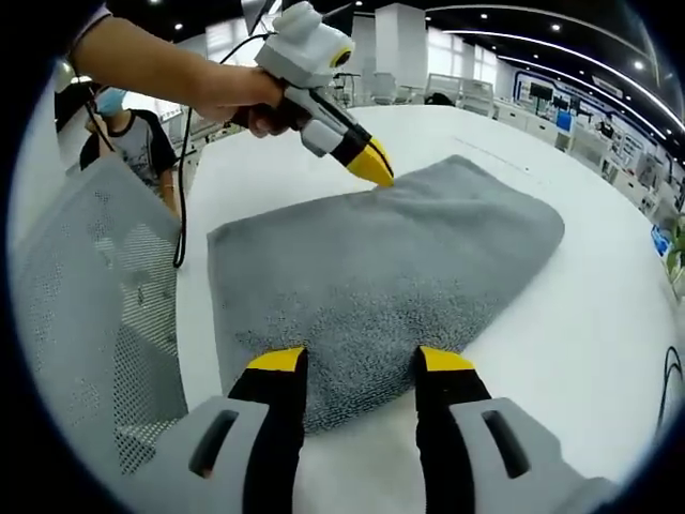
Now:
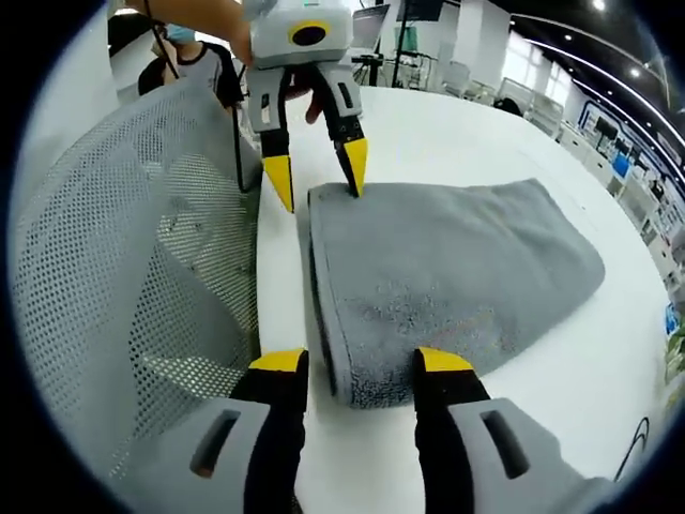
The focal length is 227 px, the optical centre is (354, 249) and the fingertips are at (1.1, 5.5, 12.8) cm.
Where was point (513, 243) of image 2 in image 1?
[440, 224]
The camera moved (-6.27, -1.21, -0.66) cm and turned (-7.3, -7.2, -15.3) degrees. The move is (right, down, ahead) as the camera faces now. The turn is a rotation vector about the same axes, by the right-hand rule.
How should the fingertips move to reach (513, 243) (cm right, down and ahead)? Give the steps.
In image 1: (440, 224)
Lens distortion: too large to triangulate
Depth ≈ 18.3 cm
Right of the camera ≈ 15.6 cm
Down from the camera ≈ -0.5 cm
From the fingertips = (right, down, depth) - fingertips = (15.6, -0.5, 18.3) - (1.1, 5.5, 12.8) = (14.5, -6.0, 5.5) cm
Would the fingertips close on that exact spot? no
